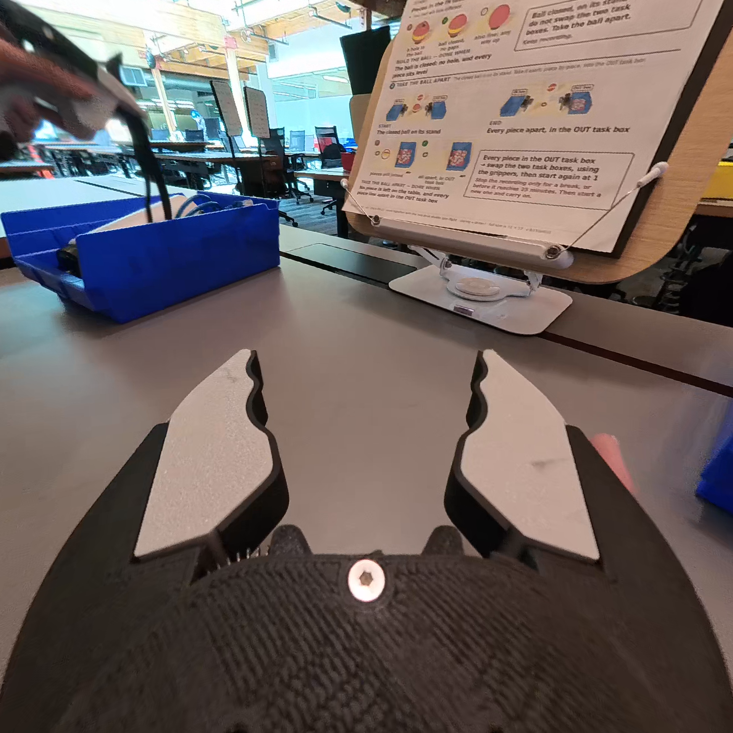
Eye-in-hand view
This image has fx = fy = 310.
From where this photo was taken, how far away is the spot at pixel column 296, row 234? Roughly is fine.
73 centimeters.
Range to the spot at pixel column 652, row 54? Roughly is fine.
24 centimeters.
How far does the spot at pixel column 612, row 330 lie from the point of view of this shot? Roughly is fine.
37 centimeters.
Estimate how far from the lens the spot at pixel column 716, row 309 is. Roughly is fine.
138 centimeters.
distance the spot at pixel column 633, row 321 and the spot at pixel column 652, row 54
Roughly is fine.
26 centimeters.
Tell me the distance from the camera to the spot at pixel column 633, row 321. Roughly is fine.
39 centimeters.
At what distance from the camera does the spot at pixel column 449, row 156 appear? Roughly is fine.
32 centimeters.
